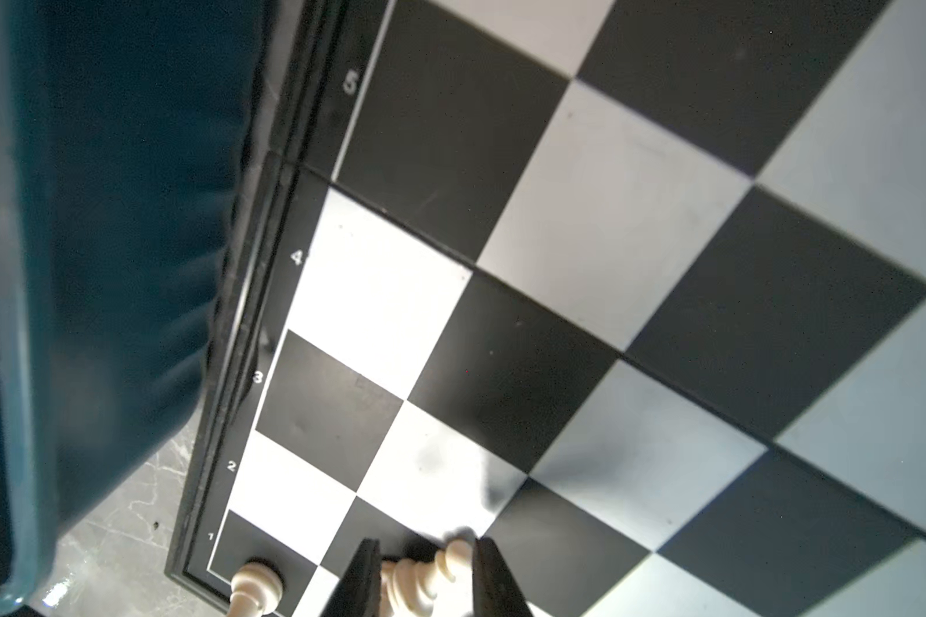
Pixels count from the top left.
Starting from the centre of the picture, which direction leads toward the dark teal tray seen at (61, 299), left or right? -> left
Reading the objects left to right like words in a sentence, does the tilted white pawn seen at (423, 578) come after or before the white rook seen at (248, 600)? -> after
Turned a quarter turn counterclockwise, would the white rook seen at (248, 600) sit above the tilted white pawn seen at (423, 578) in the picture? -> no
